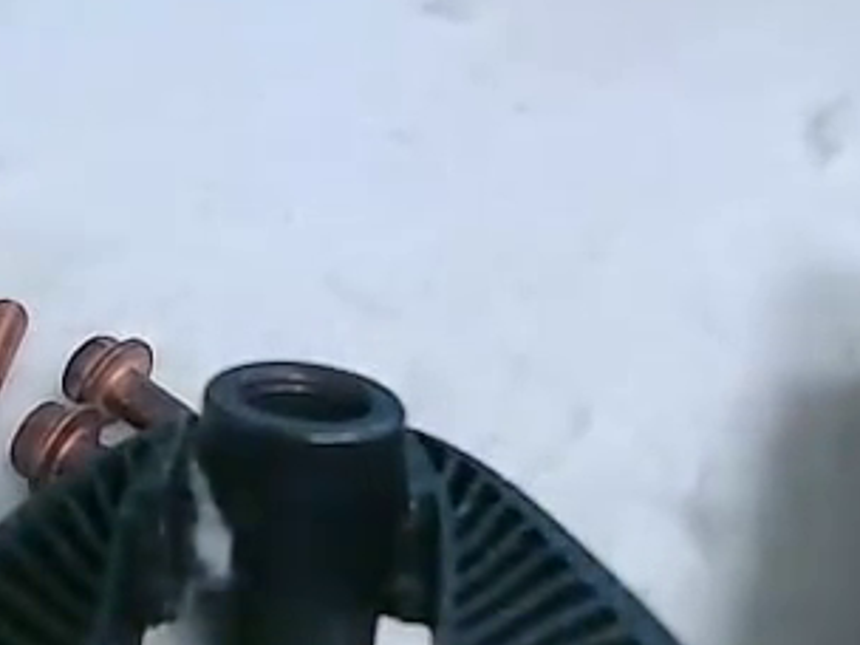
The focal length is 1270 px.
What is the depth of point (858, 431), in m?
0.258
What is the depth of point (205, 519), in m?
0.124
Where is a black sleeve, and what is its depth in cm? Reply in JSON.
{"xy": [284, 564], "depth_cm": 12.2}
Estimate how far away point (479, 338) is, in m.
0.276
